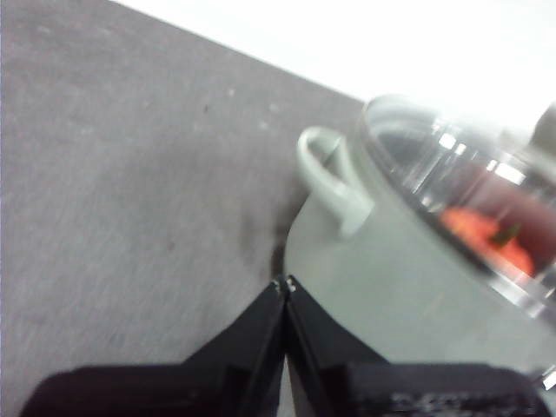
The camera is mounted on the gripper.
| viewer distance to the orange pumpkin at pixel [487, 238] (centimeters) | 30.2 |
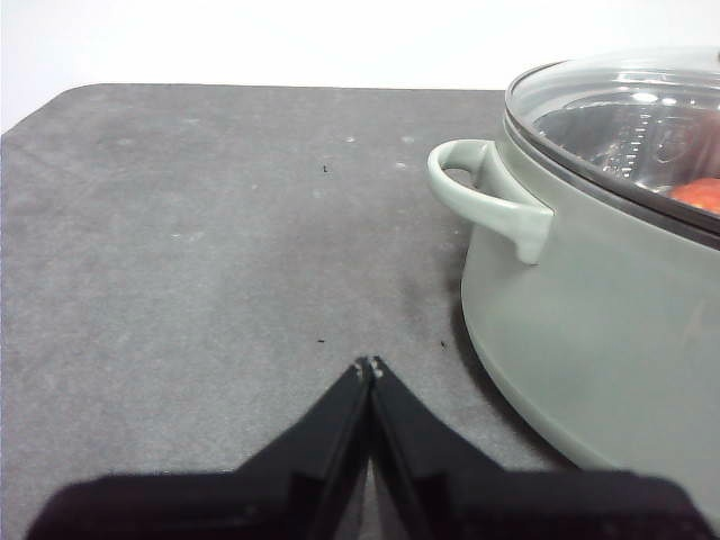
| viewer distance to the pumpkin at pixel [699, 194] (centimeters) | 26.5 |
